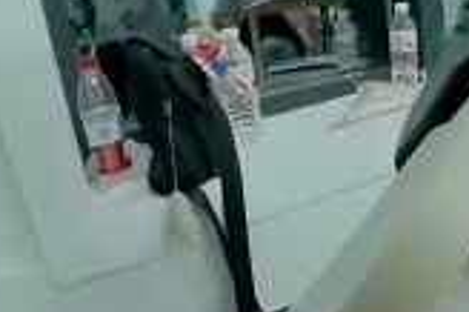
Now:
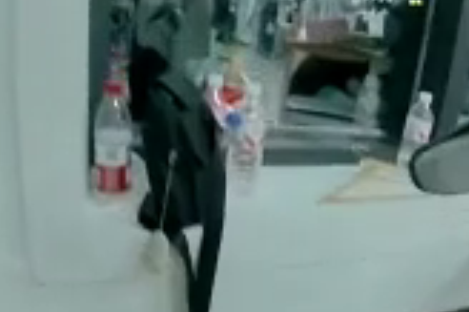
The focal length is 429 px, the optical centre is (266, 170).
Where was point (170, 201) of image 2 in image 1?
[178, 159]
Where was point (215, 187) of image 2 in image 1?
[221, 132]
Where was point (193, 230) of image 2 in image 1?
[210, 184]
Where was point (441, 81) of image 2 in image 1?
out of view
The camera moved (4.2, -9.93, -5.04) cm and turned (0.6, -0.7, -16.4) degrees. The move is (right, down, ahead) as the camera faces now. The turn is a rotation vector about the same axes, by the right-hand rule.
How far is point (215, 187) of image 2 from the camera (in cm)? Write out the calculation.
Match in image 1: (221, 132)
Lens distortion: small
Corrected for the turn = (221, 132) rotated by (-0.6, 0.7, 16.4) degrees = (238, 126)
Shift in y = 126 − 187 = -61 px
Pixels from centre = 126 − 170 = -44 px
Depth = (focal length × move down − pixels from centre × move ahead) / shift = (429 × (-9.93) − (-44) × (-5.04)) / (-61) = (-4259.97 − 221.76) / (-61) = -4481.73 / (-61) = 73.5 cm
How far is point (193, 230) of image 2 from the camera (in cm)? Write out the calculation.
Match in image 1: (210, 184)
Lens distortion: small
Corrected for the turn = (210, 184) rotated by (-0.6, 0.7, 16.4) degrees = (213, 173)
Shift in y = 173 − 230 = -57 px
Pixels from centre = 173 − 170 = 3 px
Depth = (focal length × move down − pixels from centre × move ahead) / shift = (429 × (-9.93) − 3 × (-5.04)) / (-57) = (-4259.97 − (-15.12)) / (-57) = -4244.85 / (-57) = 74.5 cm
